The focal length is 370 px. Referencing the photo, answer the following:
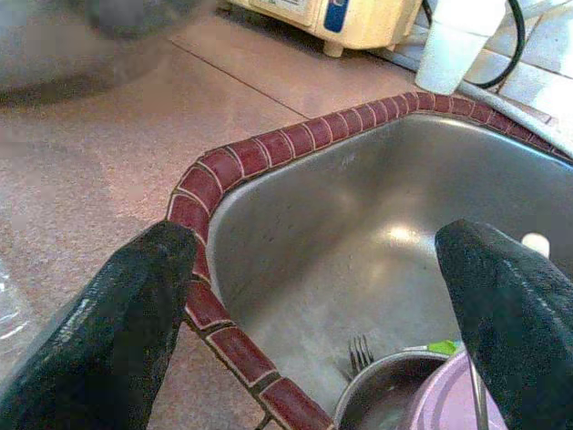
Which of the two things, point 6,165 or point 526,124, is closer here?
point 6,165

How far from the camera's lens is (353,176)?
280mm

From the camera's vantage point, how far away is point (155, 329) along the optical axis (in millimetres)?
71

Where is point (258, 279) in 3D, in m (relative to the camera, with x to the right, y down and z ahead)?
(-0.019, 0.043, 0.246)

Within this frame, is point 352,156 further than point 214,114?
Yes

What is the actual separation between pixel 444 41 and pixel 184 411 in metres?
0.330

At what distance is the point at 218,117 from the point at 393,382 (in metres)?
0.200

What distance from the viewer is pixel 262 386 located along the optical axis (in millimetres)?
93

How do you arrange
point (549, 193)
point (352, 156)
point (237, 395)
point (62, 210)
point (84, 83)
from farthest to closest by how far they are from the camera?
point (549, 193)
point (352, 156)
point (84, 83)
point (62, 210)
point (237, 395)

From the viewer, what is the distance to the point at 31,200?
0.416 ft

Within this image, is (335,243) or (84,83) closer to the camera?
(84,83)

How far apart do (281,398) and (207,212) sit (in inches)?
3.13

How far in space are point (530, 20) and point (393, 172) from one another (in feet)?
0.671

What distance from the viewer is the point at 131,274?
68 mm

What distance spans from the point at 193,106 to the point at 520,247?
18.0 centimetres

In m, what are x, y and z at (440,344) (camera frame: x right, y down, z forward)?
(0.126, 0.106, 0.297)

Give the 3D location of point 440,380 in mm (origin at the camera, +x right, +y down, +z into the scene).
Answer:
(77, 83, 182)

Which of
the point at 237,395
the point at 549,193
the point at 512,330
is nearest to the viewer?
the point at 512,330

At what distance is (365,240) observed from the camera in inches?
13.55

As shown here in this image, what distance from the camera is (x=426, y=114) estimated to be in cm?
31.9

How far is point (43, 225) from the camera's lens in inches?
4.69

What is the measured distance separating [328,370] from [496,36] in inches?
13.94

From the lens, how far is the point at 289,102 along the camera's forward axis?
243mm
